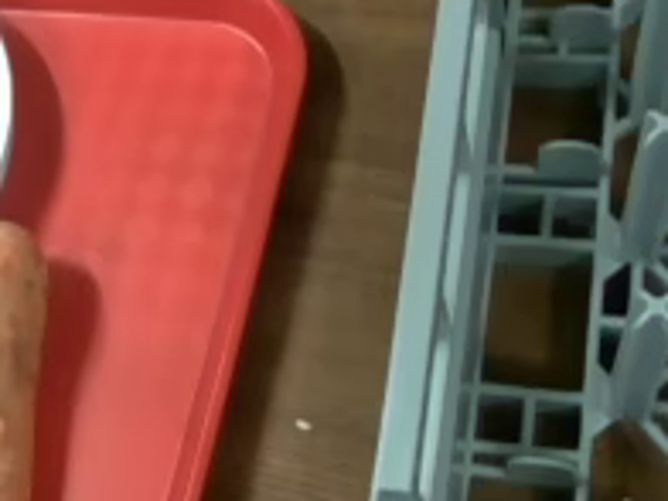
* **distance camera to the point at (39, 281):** 15.1 inches
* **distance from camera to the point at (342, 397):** 14.9 inches
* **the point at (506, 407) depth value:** 14.1 inches
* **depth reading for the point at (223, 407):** 14.5 inches
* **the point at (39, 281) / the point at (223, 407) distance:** 3.2 inches
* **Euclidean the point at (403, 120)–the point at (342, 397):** 4.3 inches
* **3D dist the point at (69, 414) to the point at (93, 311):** 1.6 inches
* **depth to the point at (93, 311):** 15.9 inches
